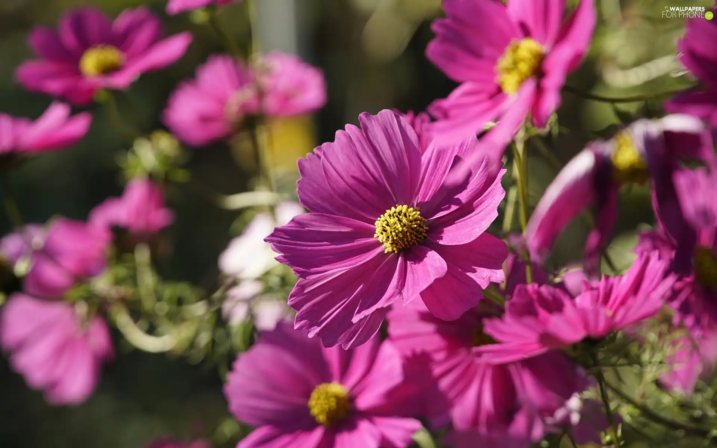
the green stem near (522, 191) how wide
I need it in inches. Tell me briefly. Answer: Edge to edge, the green stem near (522, 191) spans 0.1 inches.
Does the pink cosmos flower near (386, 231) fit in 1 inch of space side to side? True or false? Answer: False
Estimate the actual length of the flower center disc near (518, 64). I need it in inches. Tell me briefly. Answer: In real life, the flower center disc near (518, 64) is about 0.7 inches long.
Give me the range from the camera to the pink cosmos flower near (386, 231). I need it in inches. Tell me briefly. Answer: The pink cosmos flower near (386, 231) has a depth from the camera of 12.3 inches.
